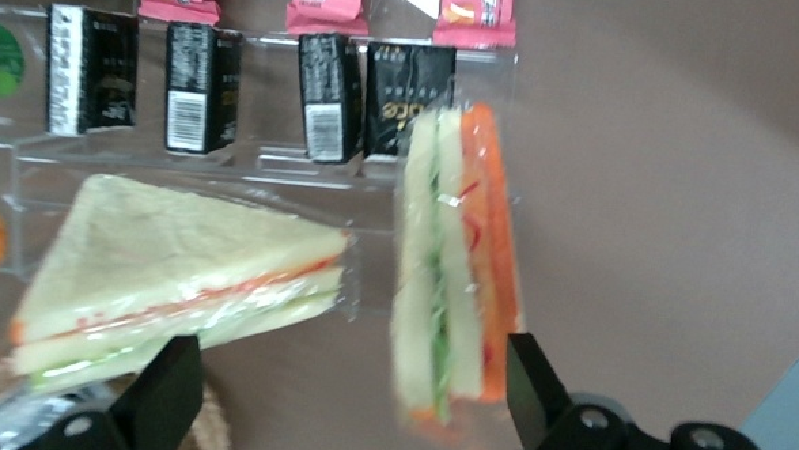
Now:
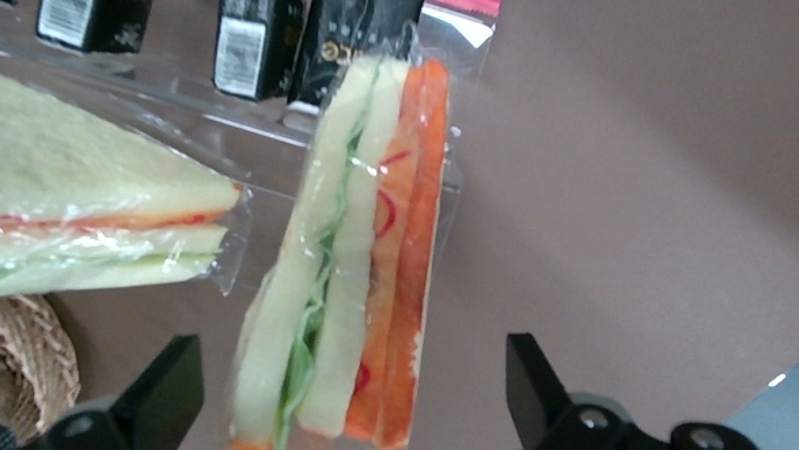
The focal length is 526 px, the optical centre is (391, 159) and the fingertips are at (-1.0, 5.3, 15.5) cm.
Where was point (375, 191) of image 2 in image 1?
[460, 216]
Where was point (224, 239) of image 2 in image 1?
[343, 276]
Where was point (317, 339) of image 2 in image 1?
[447, 332]
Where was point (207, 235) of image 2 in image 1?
[330, 276]
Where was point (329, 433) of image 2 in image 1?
[472, 396]
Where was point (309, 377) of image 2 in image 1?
[449, 360]
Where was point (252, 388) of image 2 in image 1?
[410, 375]
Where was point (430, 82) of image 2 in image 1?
[479, 122]
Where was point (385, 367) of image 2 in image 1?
[500, 344]
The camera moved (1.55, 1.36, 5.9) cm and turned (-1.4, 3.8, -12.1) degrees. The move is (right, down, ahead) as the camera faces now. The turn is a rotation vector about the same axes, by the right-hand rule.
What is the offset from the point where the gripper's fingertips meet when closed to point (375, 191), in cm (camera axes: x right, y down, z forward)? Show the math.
Match in image 1: (460, 216)
Lens distortion: small
With the camera's turn undone = (460, 216) rotated by (1.4, -3.8, 12.1) degrees = (413, 212)
Disparity in x = 413 - 375 = 38 px
Pixels from centre = 413 - 391 = 22 px
Depth = (focal length * move right - pixels from centre * move ahead) / disparity = (526 * 1.55 - 22 * 5.9) / 38 = (815.3 - 129.8) / 38 = 685.5 / 38 = 18.0 cm
Right of the camera = (x - centre x) * depth / focal length = (375 - 391) * 18.0 / 526 = -0.5 cm
Down from the camera = (y - centre y) * depth / focal length = (191 - 159) * 18.0 / 526 = 1.1 cm
Offset = (right, down, depth) - fingertips = (-0.5, 1.1, 18.0) - (-1.0, 5.3, 15.5) = (0.5, -4.2, 2.5) cm
Between the fingers? no
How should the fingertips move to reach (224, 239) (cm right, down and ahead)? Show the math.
Match in image 1: (343, 276)
Lens distortion: small
With the camera's turn undone = (343, 276) rotated by (1.4, -3.8, 12.1) degrees = (286, 247)
Disparity in x = 286 - 224 = 62 px
Pixels from centre = 286 - 391 = -105 px
Depth = (focal length * move right - pixels from centre * move ahead) / disparity = (526 * 1.55 - (-105) * 5.9) / 62 = (815.3 - (-619.5)) / 62 = 1434.8 / 62 = 23.1 cm
Right of the camera = (x - centre x) * depth / focal length = (224 - 391) * 23.1 / 526 = -7.3 cm
Down from the camera = (y - centre y) * depth / focal length = (239 - 159) * 23.1 / 526 = 3.5 cm
Offset = (right, down, depth) - fingertips = (-7.3, 3.5, 23.1) - (-1.0, 5.3, 15.5) = (-6.3, -1.8, 7.6) cm
Between the fingers? no
